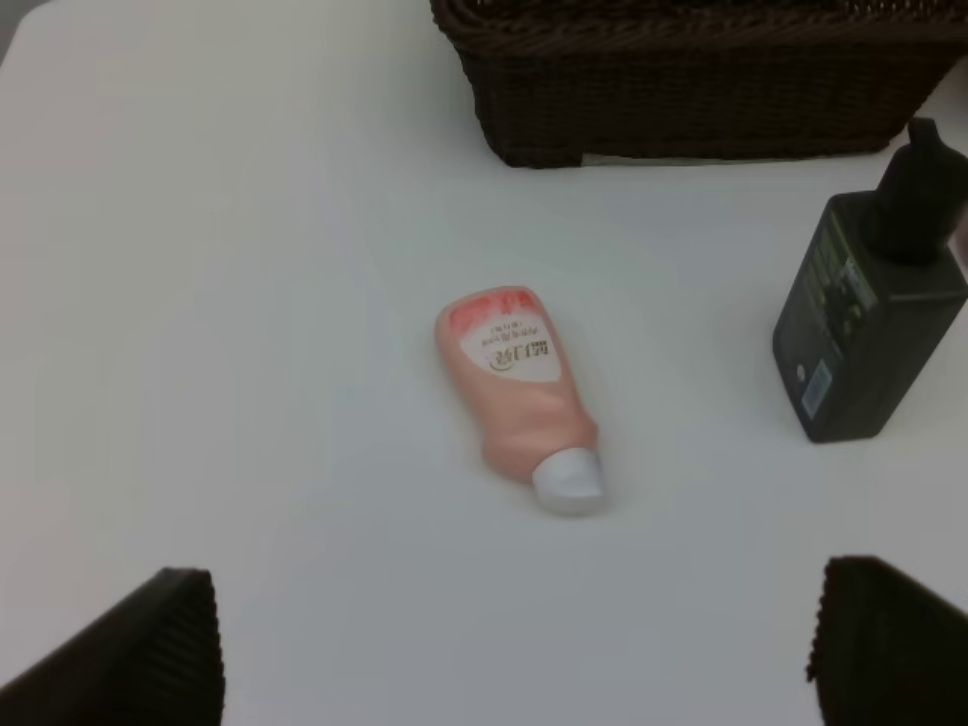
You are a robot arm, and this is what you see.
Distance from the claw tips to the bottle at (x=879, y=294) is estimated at 26.9 cm.
